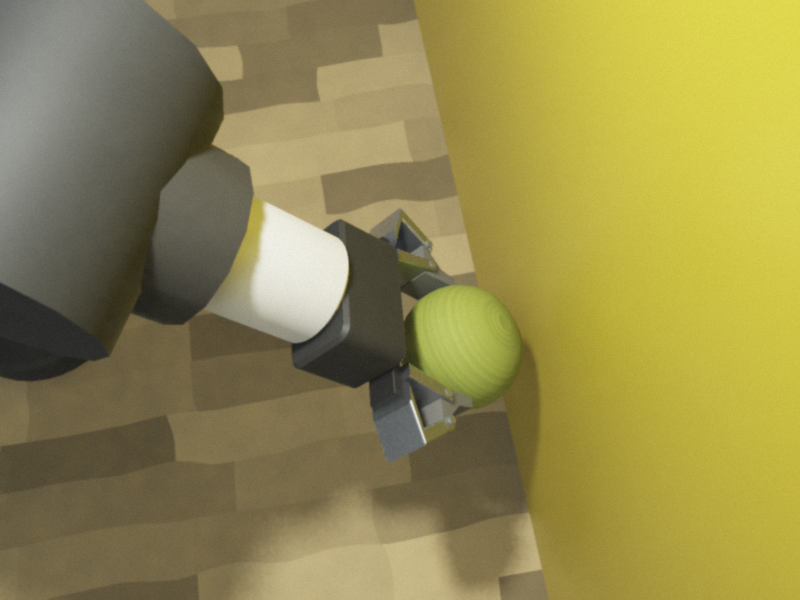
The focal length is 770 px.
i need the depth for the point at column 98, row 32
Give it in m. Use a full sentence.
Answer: The camera sees the point at column 98, row 32 at a depth of 0.264 m.
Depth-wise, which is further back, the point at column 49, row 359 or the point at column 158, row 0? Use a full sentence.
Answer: Of the two, the point at column 49, row 359 and the point at column 158, row 0, the farther is the point at column 158, row 0.
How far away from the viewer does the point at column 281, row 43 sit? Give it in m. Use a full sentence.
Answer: The distance from the camera to the point at column 281, row 43 is 0.745 m.
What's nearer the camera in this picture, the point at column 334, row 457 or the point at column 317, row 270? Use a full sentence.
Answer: The point at column 334, row 457 and the point at column 317, row 270 differ in depth, and the closer of them is the point at column 317, row 270.
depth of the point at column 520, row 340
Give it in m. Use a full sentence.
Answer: The range from the camera to the point at column 520, row 340 is 0.425 m.
